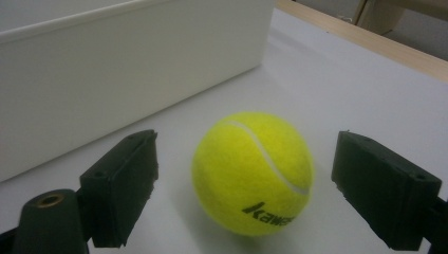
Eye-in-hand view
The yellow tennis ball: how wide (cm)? About 6cm.
